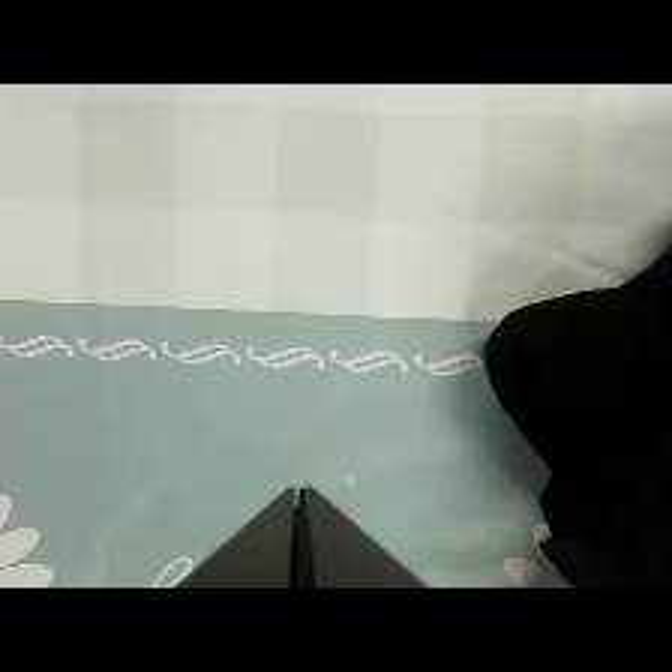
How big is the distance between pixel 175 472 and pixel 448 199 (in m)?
0.168

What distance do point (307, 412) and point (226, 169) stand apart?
109mm

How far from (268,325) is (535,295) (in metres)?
0.113

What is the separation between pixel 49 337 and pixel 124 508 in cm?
8.5

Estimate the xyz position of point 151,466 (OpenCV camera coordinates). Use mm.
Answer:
(-64, 42, 312)

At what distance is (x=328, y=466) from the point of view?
30.9 centimetres

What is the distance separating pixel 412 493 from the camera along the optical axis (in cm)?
30.9

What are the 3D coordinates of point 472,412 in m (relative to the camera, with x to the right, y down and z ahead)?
(0.079, 0.017, 0.299)

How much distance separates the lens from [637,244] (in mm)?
281

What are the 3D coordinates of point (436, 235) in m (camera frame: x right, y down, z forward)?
(0.060, -0.057, 0.284)

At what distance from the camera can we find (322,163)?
28.0 cm

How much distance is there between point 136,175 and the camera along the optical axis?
11.22 inches

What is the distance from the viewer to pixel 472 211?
28.1cm

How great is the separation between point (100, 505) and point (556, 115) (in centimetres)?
25.7

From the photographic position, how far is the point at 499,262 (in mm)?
285

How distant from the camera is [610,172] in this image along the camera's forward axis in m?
0.277

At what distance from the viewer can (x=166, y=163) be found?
11.15 inches

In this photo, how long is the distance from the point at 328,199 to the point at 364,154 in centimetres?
2.3
